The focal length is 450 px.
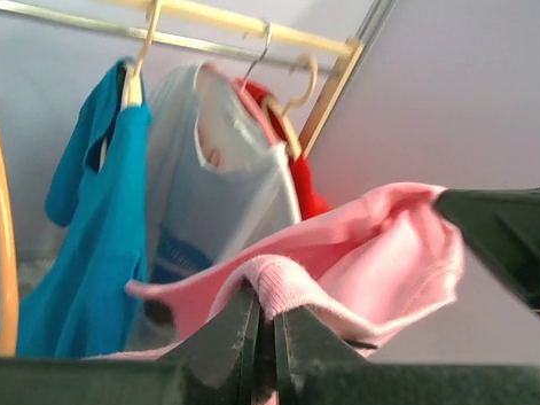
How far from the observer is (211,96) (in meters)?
0.57

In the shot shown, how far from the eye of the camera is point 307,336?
8.9 centimetres

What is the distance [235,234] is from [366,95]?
0.63 meters

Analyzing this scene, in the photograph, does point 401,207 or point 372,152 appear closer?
point 401,207

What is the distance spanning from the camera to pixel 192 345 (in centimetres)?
8.5

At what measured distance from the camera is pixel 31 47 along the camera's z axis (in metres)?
0.65

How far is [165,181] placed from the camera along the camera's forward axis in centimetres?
65.9

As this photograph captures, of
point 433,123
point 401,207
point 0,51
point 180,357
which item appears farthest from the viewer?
point 433,123

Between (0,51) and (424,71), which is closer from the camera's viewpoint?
(0,51)

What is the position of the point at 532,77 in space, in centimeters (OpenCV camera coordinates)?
(45.2, -21.5, 76.8)

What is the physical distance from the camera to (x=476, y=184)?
2.763 ft

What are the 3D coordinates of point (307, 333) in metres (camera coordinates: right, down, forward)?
(0.008, 0.027, 0.092)

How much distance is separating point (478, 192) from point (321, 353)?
216mm

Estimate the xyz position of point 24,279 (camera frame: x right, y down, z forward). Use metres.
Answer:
(-0.454, 0.142, 0.816)

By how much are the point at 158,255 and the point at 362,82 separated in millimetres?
643

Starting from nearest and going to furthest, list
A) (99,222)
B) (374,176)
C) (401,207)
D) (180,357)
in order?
(180,357)
(401,207)
(99,222)
(374,176)

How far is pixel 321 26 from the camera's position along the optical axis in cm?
91.2

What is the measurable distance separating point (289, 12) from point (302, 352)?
857 mm

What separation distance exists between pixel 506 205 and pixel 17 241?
0.87 m

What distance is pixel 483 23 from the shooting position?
83.0 cm

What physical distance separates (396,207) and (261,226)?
250 mm

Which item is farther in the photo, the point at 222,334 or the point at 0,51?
the point at 0,51

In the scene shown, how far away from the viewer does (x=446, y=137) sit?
886mm
